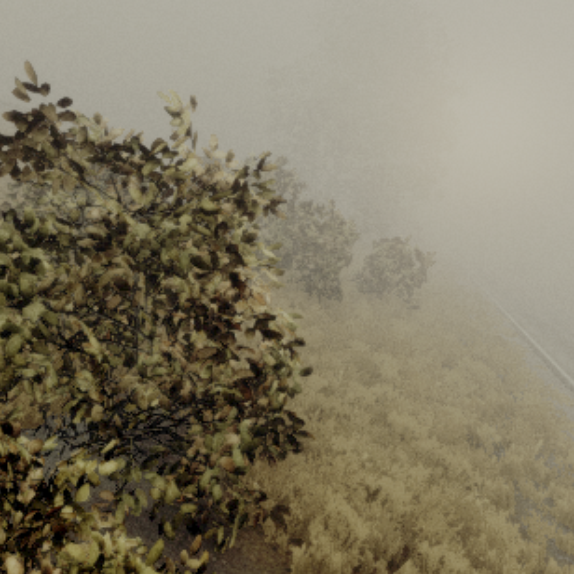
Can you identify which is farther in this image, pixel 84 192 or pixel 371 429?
pixel 84 192

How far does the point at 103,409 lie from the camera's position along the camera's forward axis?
14.2 feet

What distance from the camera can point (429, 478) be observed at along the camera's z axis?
29.2ft

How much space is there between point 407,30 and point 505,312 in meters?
24.1

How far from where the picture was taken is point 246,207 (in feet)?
18.0

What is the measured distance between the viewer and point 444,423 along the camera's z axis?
36.7 feet

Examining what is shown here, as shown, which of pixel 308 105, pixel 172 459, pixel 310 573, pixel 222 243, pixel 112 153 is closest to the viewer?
pixel 112 153

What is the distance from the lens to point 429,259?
20745 millimetres

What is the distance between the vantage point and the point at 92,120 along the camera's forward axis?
506cm

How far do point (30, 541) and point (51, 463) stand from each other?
4.46 m

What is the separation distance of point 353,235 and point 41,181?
13.5 meters

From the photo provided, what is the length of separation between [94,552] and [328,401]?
7394mm

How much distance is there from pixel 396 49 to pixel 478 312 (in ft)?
78.6

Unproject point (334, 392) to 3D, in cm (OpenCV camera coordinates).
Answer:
(82, 178, 1103)

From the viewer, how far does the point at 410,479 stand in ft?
26.5

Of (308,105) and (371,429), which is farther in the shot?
(308,105)

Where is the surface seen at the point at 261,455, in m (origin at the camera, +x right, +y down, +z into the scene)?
(-0.28, 1.70, 6.52)

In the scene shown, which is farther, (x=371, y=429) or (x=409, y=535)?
(x=371, y=429)

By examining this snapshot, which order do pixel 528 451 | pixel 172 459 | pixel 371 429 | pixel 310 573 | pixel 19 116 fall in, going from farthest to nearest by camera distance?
pixel 528 451 → pixel 371 429 → pixel 172 459 → pixel 310 573 → pixel 19 116

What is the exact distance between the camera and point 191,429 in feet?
18.7
